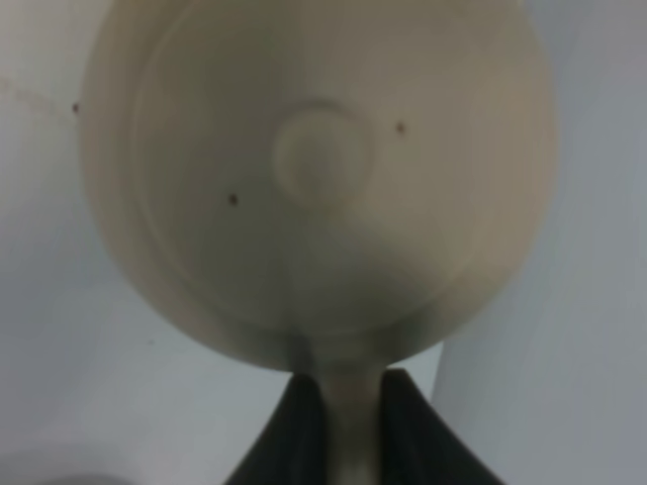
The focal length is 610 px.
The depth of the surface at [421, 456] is 0.085 m.
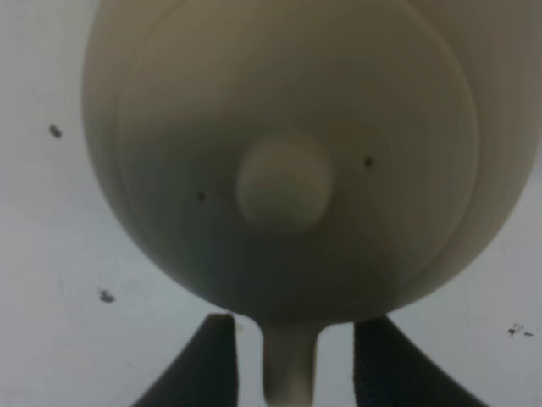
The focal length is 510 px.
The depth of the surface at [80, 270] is 0.173 m.
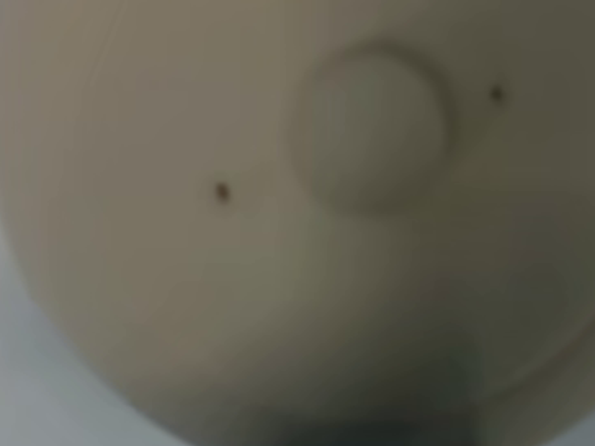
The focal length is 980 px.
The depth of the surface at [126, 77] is 0.165 m.
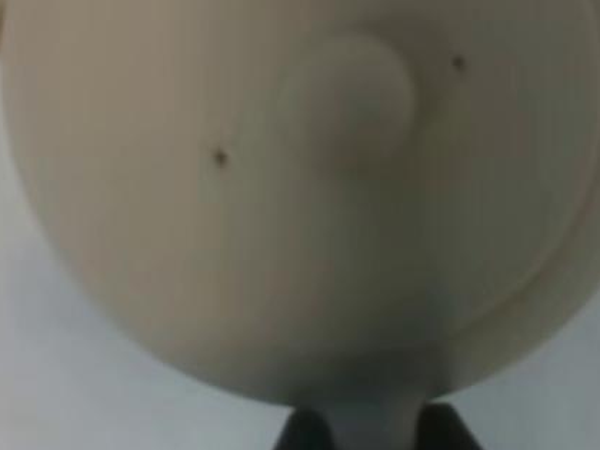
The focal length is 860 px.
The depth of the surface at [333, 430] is 0.110 m.
